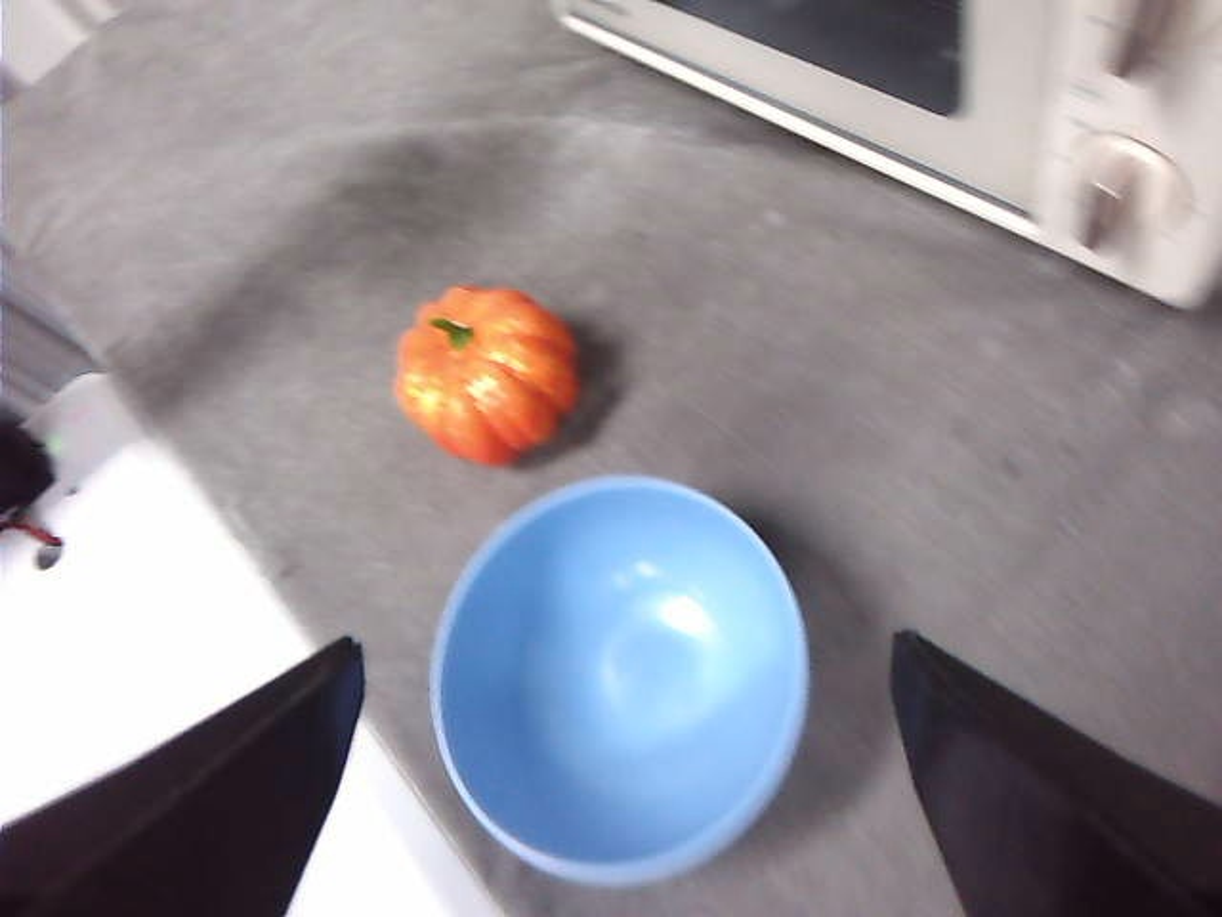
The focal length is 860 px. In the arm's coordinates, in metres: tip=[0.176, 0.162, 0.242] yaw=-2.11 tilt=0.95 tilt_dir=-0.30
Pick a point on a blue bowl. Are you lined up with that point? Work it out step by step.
Blue bowl: at (621, 663)
Where the gripper would land if lowered straight down: (823, 849)
Gap right in the image ≈ -0.072 m
Gap up in the image ≈ 0.070 m
Image right, in the arm's axes = (cos(yaw), sin(yaw)) = (cos(-2.11), sin(-2.11)) = (-0.513, -0.858)
Image up, in the arm's axes = (-sin(yaw), cos(yaw)) = (0.858, -0.513)
Move = gap right × image right + gap up × image up = -0.072 × (-0.513, -0.858) + 0.070 × (0.858, -0.513) = (0.097, 0.026) m
New position = tip + move = (0.176, 0.162) + (0.097, 0.026) = (0.273, 0.188) m
Distance to move = √(0.097² + 0.026²) = 0.100 m
Lined up (within 0.02 m)? 0.100 ≥ 0.02, so no
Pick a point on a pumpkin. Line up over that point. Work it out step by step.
Pumpkin: at (485, 377)
Where the gripper would land if lowered straight down: (823, 849)
Gap right in the image ≈ -0.118 m
Gap up in the image ≈ 0.185 m
Image right, in the arm's axes = (cos(yaw), sin(yaw)) = (cos(-2.11), sin(-2.11)) = (-0.513, -0.858)
Image up, in the arm's axes = (-sin(yaw), cos(yaw)) = (0.858, -0.513)
Move = gap right × image right + gap up × image up = -0.118 × (-0.513, -0.858) + 0.185 × (0.858, -0.513) = (0.219, 0.006) m
New position = tip + move = (0.176, 0.162) + (0.219, 0.006) = (0.395, 0.168) m
Distance to move = √(0.219² + 0.006²) = 0.219 m
Already lined up (within 0.02 m)? 0.219 ≥ 0.02, so no
